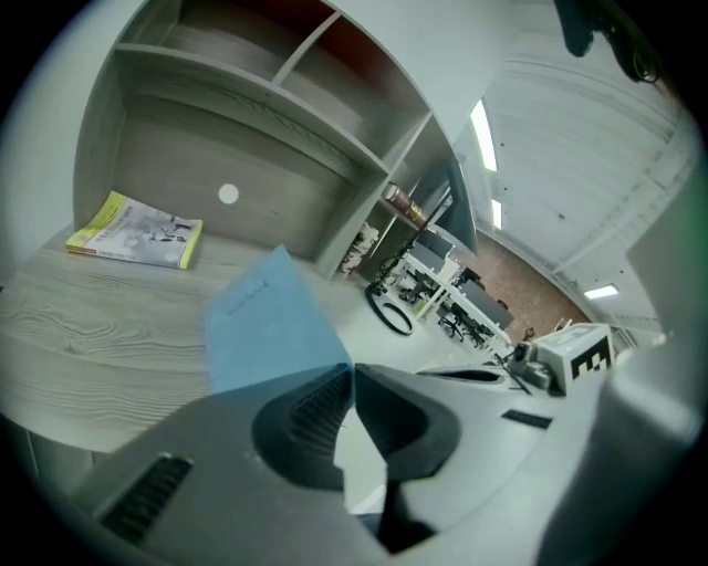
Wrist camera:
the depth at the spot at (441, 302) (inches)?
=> I'd estimate 127.7 in.
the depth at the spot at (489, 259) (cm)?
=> About 367.3 cm from the camera.
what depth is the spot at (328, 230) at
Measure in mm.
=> Its depth is about 513 mm.
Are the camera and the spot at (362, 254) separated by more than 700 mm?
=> Nope
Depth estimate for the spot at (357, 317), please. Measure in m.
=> Around 0.407 m.
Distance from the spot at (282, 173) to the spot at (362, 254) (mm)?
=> Roughly 332 mm.
